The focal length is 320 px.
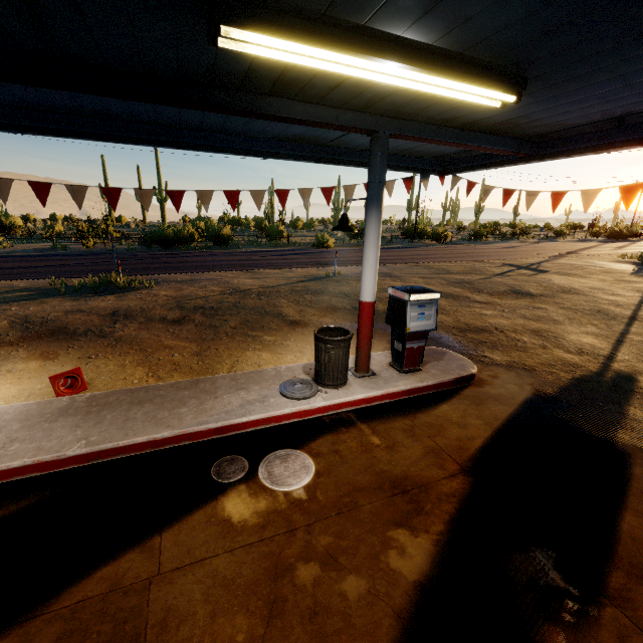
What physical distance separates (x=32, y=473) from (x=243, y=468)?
7.71 ft

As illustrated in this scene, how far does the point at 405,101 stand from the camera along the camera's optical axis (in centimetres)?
402

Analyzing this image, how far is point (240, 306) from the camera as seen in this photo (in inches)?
385

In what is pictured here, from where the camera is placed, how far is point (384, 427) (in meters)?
4.71

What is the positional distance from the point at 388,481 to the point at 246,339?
16.2ft

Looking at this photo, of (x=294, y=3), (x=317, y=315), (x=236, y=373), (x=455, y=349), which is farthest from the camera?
(x=317, y=315)

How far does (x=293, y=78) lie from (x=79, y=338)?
7.09 metres

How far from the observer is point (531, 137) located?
17.6ft

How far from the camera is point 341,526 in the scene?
317 centimetres

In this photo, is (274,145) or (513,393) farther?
(274,145)

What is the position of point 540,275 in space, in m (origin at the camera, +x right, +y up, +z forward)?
(10.84, 2.27, 15.95)

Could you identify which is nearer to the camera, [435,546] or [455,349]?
[435,546]

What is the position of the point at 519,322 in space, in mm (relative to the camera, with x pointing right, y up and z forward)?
(5911, -15, 9578)

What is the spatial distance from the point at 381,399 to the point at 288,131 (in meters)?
4.84

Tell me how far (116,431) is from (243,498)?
1.99 metres

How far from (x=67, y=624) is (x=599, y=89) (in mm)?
6869

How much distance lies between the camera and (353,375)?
5.82 meters

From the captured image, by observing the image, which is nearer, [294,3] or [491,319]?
[294,3]

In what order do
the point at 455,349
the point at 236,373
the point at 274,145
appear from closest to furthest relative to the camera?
the point at 236,373 < the point at 274,145 < the point at 455,349

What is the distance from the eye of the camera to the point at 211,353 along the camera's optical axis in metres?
6.90

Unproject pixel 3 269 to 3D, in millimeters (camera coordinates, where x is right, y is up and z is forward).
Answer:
(-13692, 2228, 13844)

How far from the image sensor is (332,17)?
7.80ft

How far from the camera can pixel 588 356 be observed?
7.42m
